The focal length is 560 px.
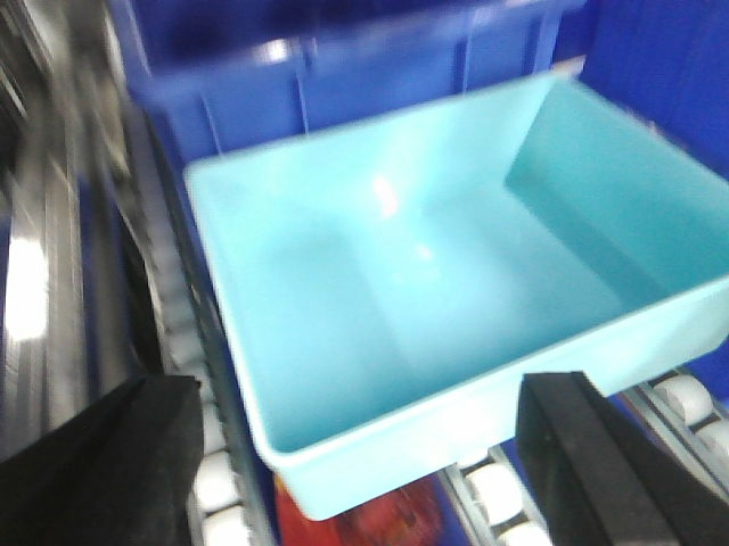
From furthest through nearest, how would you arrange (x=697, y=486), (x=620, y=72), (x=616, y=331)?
1. (x=620, y=72)
2. (x=616, y=331)
3. (x=697, y=486)

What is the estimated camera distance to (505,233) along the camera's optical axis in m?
0.480

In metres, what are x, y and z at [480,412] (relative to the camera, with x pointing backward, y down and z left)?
(-0.299, 0.087, -0.068)

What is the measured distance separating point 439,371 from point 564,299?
0.119 metres

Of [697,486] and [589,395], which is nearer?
[697,486]

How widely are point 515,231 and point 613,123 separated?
4.63 inches

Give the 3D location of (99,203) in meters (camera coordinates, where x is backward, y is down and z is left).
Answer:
(-0.583, -0.046, 0.259)

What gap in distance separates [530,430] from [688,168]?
0.325 meters

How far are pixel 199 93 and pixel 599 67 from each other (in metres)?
0.418

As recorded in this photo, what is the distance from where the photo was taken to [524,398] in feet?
0.349

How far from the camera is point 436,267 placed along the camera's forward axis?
18.41 inches

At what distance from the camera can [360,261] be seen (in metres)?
0.479

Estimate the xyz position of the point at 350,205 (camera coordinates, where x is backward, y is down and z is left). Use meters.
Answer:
(-0.483, -0.037, 0.001)

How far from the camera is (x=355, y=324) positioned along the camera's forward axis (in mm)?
428

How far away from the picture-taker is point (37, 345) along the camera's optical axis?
0.436 meters

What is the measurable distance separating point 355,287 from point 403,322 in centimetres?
5.6

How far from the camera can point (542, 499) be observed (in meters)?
0.101

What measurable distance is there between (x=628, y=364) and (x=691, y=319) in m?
0.043

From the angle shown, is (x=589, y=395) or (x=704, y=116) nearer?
(x=589, y=395)

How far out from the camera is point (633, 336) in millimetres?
305

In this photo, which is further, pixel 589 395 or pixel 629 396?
pixel 629 396

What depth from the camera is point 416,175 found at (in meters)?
0.491

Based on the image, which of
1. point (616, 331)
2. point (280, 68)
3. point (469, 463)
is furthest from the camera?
point (280, 68)
